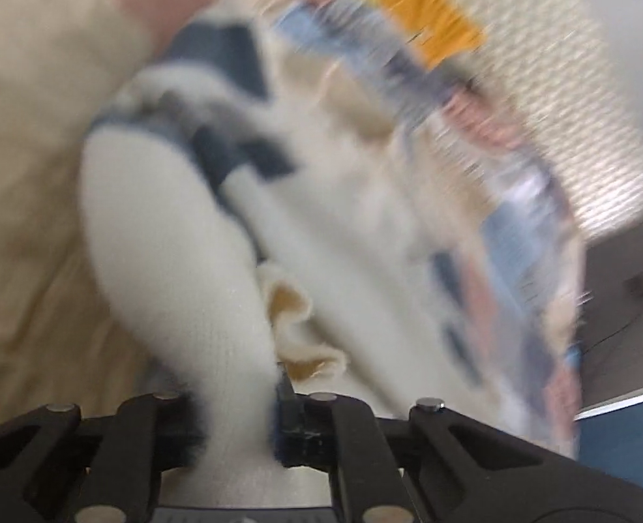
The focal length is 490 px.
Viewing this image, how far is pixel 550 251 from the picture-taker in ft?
3.659

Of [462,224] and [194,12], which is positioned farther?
[462,224]

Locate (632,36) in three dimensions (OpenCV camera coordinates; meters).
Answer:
(0.990, -0.675, 1.170)

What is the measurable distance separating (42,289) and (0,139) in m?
0.100

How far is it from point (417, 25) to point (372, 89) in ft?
1.118

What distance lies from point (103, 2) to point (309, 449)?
42.8cm

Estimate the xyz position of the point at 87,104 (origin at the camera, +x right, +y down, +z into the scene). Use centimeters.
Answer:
(-16.7, -11.6, 31.6)

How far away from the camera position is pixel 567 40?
1.136 meters

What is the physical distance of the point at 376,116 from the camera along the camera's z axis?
626 mm

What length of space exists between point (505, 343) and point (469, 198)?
11.21 inches

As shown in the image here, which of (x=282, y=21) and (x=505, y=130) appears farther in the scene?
(x=505, y=130)

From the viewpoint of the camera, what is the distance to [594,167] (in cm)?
139.0

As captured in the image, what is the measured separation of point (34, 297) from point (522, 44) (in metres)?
1.319

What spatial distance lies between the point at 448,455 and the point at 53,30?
0.387 metres

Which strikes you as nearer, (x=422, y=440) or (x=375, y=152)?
(x=422, y=440)

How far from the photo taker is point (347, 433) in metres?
0.091

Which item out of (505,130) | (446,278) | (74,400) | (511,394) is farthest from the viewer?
(505,130)

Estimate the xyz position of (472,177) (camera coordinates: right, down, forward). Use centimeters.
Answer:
(30.0, -16.4, 93.1)

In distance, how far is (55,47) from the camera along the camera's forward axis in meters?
0.307

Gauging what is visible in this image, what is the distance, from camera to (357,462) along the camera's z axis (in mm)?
79

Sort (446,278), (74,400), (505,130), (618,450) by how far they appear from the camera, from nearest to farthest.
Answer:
(74,400)
(446,278)
(505,130)
(618,450)

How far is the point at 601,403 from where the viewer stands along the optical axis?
5.363ft

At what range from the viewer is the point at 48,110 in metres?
0.286
